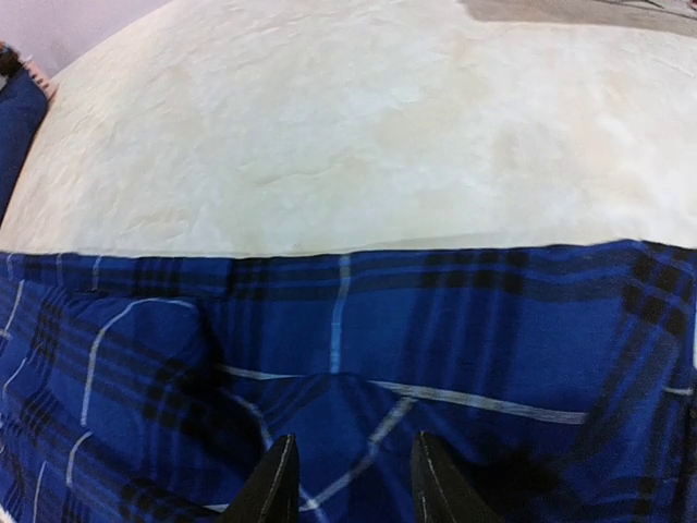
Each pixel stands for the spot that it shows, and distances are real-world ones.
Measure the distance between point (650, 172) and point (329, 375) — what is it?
19.1 centimetres

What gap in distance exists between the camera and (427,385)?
131 mm

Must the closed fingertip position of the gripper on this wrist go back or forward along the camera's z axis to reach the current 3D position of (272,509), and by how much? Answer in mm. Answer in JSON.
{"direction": "back", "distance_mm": 31}

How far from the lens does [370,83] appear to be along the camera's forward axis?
221 mm

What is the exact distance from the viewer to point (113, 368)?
14.7 cm

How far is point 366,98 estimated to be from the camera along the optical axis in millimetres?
217

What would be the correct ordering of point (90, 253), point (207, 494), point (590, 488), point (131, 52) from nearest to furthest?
point (590, 488)
point (207, 494)
point (90, 253)
point (131, 52)

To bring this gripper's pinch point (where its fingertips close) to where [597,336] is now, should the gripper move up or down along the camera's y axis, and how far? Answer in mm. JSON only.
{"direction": "up", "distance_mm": 25}

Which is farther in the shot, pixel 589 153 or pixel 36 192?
pixel 36 192

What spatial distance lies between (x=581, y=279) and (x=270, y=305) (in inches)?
5.41

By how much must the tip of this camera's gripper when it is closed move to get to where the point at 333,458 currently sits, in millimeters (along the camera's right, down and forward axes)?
(-8, 21, 33)

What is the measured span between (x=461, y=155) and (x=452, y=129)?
0.061 feet

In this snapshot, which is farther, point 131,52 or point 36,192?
point 131,52

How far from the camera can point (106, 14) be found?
43.8 centimetres

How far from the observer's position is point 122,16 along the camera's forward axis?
449 mm

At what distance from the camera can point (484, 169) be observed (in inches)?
6.99

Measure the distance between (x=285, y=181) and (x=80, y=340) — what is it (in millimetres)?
150

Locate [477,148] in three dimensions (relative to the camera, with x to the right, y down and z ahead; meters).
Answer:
(0.067, -0.059, 0.182)

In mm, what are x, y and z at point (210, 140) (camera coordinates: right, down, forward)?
(-102, -88, 249)

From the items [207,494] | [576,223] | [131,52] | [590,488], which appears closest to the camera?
[590,488]

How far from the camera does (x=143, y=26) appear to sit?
41.0cm

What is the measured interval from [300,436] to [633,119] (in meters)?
0.24

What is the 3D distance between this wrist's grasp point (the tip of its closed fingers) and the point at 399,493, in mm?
40

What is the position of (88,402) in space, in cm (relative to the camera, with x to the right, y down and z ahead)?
(-13.4, 7.3, 14.8)

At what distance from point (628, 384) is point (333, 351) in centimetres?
11.9

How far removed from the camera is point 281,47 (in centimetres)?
26.6
